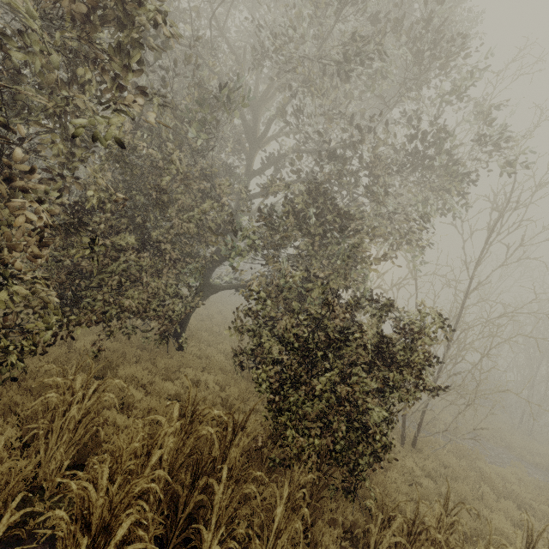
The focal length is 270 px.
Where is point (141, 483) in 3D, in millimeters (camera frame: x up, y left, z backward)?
(-2570, 1630, -3377)

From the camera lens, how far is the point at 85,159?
14.2 ft

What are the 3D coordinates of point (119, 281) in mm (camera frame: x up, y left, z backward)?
(-167, 3543, -6281)

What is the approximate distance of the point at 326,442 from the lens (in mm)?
4746

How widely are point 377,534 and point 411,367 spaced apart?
252 cm

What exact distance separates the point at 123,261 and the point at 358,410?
571 centimetres

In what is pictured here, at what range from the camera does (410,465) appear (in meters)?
7.73

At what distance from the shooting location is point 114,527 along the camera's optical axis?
252 centimetres

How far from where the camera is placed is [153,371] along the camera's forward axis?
7836 millimetres

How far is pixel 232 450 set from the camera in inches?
166

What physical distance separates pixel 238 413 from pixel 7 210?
6.52 meters

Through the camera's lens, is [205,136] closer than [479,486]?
Yes

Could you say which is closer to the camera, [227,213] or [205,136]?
[205,136]

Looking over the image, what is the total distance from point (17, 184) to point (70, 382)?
8.76 feet

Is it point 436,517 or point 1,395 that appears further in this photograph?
point 1,395

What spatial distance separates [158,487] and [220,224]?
22.2ft

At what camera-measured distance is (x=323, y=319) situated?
17.3 feet

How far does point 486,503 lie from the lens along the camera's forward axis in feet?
24.4

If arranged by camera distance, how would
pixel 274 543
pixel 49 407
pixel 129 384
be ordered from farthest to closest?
1. pixel 129 384
2. pixel 49 407
3. pixel 274 543

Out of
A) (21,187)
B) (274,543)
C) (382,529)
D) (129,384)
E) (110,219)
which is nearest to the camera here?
(21,187)

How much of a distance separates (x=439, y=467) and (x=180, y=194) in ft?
36.9

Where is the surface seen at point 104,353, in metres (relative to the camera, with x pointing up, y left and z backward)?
(-2.15, 4.62, -7.45)

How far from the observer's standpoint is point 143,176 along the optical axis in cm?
692
